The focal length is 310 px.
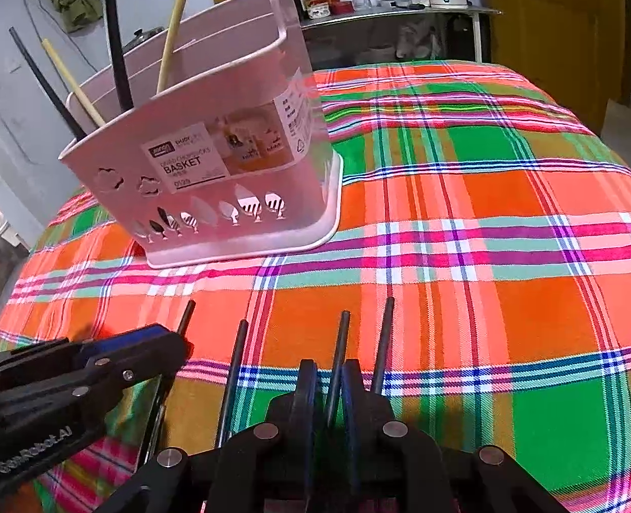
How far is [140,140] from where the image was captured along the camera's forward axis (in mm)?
125

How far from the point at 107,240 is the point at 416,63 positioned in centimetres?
45.5

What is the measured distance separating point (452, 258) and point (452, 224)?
0.077ft

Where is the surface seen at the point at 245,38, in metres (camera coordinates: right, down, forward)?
(-0.035, -0.109, 0.125)

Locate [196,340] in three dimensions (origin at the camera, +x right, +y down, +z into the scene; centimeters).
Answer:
(-6.4, 4.3, 15.3)

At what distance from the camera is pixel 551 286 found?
0.372 ft

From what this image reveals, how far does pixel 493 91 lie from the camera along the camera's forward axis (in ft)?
0.77

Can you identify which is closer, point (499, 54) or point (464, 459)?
point (464, 459)

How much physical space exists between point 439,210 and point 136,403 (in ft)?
0.66

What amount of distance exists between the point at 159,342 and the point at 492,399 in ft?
0.50

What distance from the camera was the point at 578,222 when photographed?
128 millimetres

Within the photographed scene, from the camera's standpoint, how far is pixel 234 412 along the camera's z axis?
122 mm

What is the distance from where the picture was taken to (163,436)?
12.1 centimetres

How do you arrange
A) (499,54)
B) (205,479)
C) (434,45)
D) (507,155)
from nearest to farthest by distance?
(205,479), (507,155), (499,54), (434,45)

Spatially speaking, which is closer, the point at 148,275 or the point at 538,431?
the point at 538,431

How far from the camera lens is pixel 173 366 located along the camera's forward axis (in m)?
0.14

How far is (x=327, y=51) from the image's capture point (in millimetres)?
1236

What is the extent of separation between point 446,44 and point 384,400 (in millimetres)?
1669

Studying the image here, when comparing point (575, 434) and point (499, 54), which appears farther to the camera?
point (499, 54)

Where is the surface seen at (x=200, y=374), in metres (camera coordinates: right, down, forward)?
(-0.057, 0.057, 0.139)

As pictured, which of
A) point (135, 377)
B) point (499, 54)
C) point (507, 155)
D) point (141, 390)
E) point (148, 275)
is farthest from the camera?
point (499, 54)

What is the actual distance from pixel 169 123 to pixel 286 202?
71 mm

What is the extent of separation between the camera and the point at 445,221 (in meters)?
0.16
